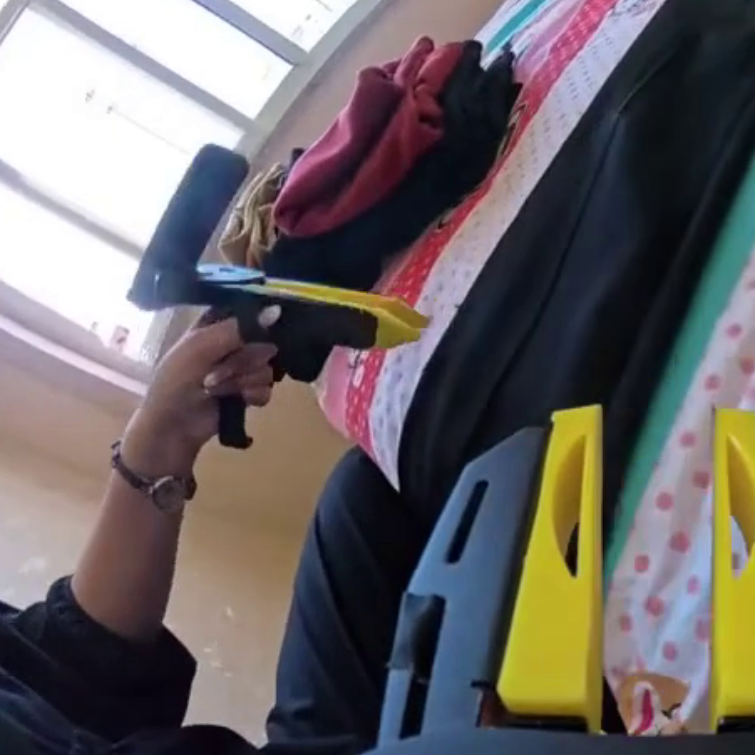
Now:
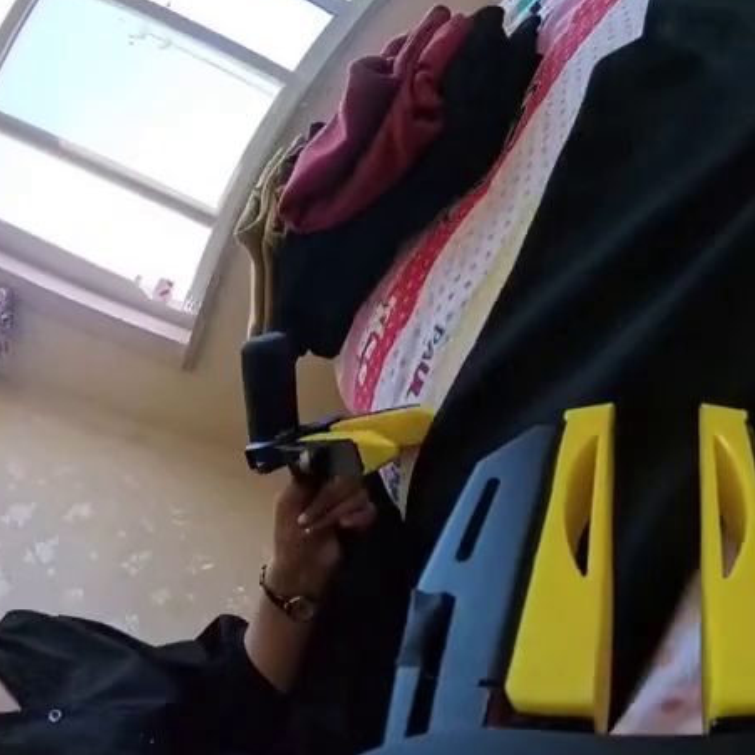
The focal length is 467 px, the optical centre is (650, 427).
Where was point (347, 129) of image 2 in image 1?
[351, 132]
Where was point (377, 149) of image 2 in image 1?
[381, 152]
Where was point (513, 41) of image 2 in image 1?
[490, 73]
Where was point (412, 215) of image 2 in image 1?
[406, 223]
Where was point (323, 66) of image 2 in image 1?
[284, 115]
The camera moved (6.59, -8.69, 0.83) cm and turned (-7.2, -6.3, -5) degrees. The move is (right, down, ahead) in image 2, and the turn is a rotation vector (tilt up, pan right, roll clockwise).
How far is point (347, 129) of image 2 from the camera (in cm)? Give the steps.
In image 1: (351, 132)
Lens distortion: too large to triangulate
Estimated depth ≈ 38.0 cm
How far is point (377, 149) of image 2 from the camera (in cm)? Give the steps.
In image 1: (381, 152)
Lens distortion: too large to triangulate
Estimated depth ≈ 39.8 cm
